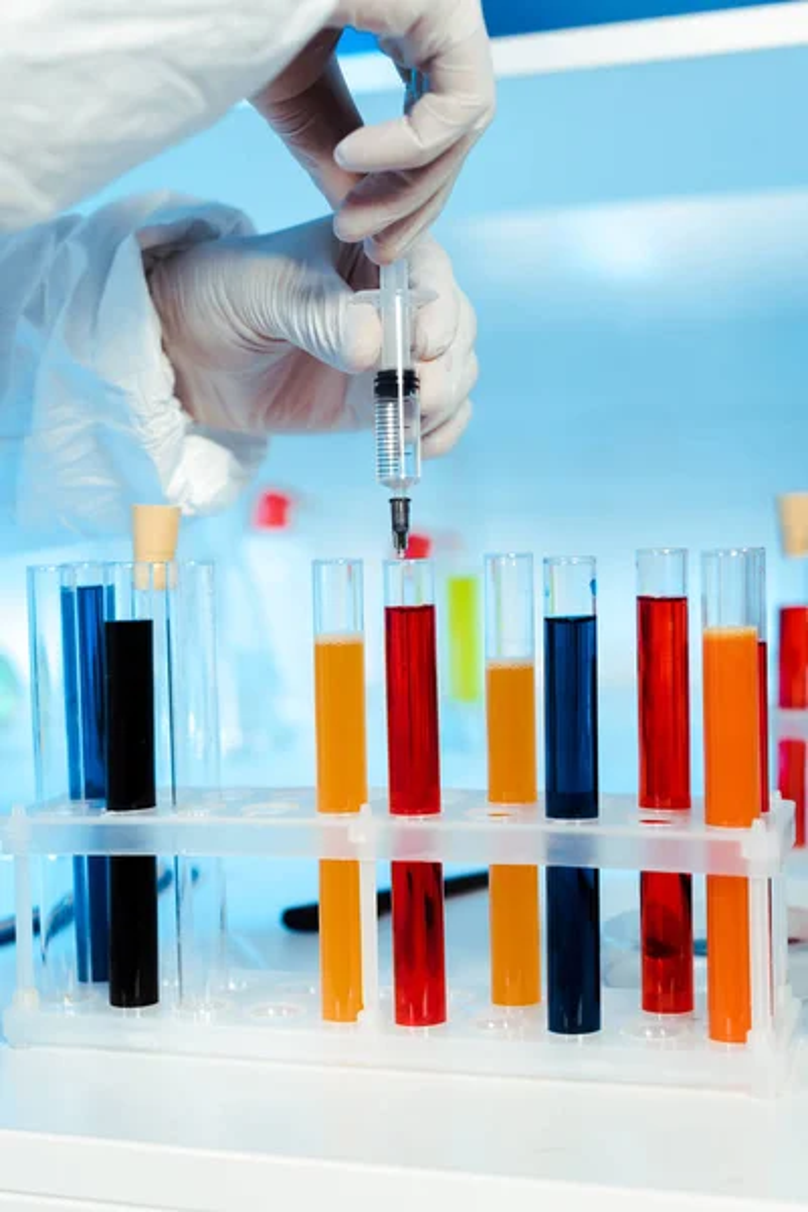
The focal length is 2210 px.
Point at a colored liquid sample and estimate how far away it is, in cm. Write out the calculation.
Pixel: (417, 800)
Endpoints: (409, 607), (421, 1023)
Size in the image = sqrt((421 - 409)**2 + (1023 - 607)**2) = 416 px
Real size ~ 12.5 cm
Distance from the camera = focal length * real size / size in the image = 2210 * 12.5 / 416 = 66.4 cm
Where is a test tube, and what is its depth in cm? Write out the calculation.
Pixel: (730, 772)
Endpoints: (730, 1043), (734, 550)
Size in the image = sqrt((734 - 730)**2 + (1043 - 550)**2) = 493 px
Real size ~ 14.3 cm
Distance from the camera = focal length * real size / size in the image = 2210 * 14.3 / 493 = 64.1 cm
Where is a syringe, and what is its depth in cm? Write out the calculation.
Pixel: (398, 382)
Endpoints: (398, 552), (415, 71)
Size in the image = sqrt((415 - 398)**2 + (552 - 71)**2) = 481 px
Real size ~ 15.2 cm
Distance from the camera = focal length * real size / size in the image = 2210 * 15.2 / 481 = 69.8 cm
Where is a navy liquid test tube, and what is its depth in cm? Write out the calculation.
Pixel: (572, 788)
Endpoints: (568, 558), (572, 1031)
Size in the image = sqrt((572 - 568)**2 + (1031 - 558)**2) = 473 px
Real size ~ 14.0 cm
Distance from the camera = focal length * real size / size in the image = 2210 * 14.0 / 473 = 65.4 cm
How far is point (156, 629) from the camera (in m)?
0.692
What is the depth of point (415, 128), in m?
0.694
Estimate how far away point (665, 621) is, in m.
0.656
